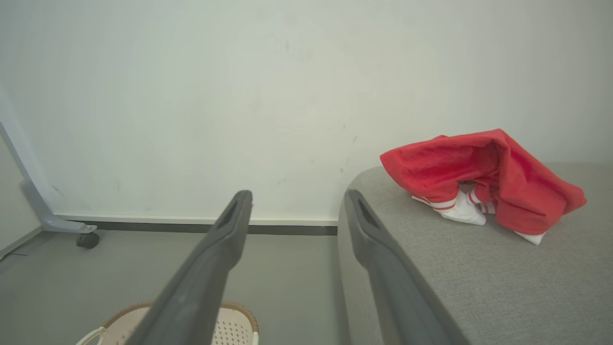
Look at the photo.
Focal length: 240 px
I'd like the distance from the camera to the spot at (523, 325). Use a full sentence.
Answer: Measured from the camera, the spot at (523, 325) is 0.199 m away.
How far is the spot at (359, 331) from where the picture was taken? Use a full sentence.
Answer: The distance between the lens and the spot at (359, 331) is 0.340 m.
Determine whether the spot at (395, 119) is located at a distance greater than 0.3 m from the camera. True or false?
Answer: True
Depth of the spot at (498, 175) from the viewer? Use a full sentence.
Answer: Measured from the camera, the spot at (498, 175) is 0.295 m away.
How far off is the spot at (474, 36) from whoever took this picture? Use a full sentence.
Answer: From the viewpoint of this photo, the spot at (474, 36) is 0.529 m away.
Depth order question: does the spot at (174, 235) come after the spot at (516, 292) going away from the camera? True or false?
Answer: True
